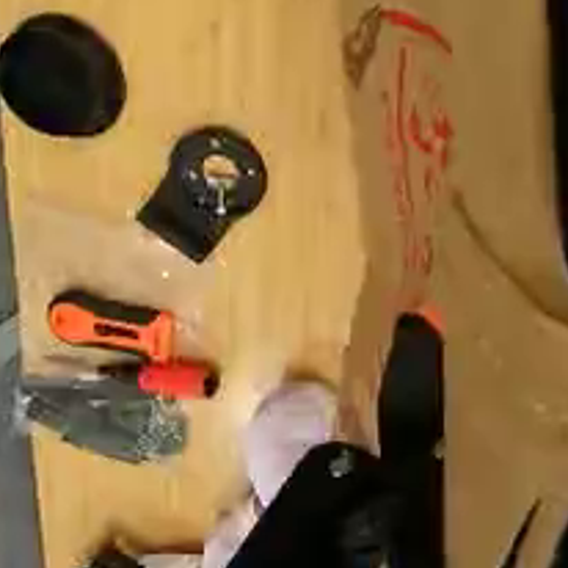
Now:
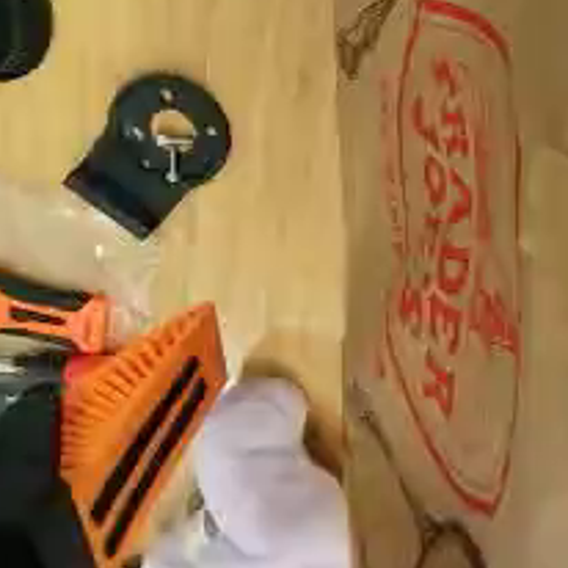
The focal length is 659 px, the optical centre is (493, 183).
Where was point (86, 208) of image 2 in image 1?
[154, 238]
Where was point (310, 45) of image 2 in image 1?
[325, 94]
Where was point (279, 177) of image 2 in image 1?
[307, 208]
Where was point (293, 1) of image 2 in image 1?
[311, 62]
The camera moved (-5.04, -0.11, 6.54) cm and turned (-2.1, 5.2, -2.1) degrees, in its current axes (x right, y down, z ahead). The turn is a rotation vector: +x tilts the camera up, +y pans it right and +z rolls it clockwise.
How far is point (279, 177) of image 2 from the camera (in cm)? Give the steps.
Match in image 1: (307, 208)
Lens distortion: small
With the camera's turn undone = (307, 208) rotated by (2.1, -5.2, 2.1) degrees = (240, 176)
Shift in x = 240 − 279 = -39 px
Pixels from centre = 240 − 493 = -253 px
Depth = (focal length × move right − pixels from centre × move ahead) / shift = (659 × (-5.04) − (-253) × 6.54) / (-39) = (-3321.36 − (-1654.62)) / (-39) = -1666.74 / (-39) = 42.7 cm
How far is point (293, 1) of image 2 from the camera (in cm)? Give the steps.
Match in image 1: (311, 62)
Lens distortion: small
With the camera's turn undone = (311, 62) rotated by (2.1, -5.2, 2.1) degrees = (248, 25)
Shift in x = 248 − 293 = -45 px
Pixels from centre = 248 − 493 = -245 px
Depth = (focal length × move right − pixels from centre × move ahead) / shift = (659 × (-5.04) − (-245) × 6.54) / (-45) = (-3321.36 − (-1602.3)) / (-45) = -1719.06 / (-45) = 38.2 cm
